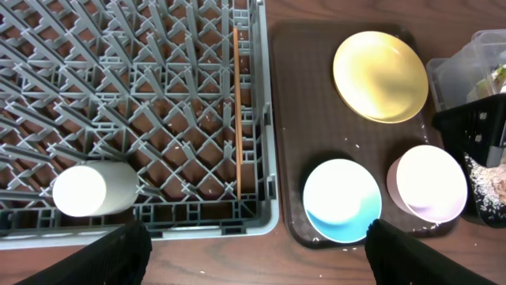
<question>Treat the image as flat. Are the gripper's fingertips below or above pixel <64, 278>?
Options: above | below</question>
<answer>above</answer>
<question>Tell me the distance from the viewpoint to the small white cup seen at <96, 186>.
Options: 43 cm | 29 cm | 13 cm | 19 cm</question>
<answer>29 cm</answer>
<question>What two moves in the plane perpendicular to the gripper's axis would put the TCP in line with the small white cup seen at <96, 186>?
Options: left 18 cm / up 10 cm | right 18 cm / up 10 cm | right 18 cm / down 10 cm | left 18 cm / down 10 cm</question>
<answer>left 18 cm / down 10 cm</answer>
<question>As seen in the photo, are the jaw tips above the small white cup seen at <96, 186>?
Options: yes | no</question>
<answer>no</answer>
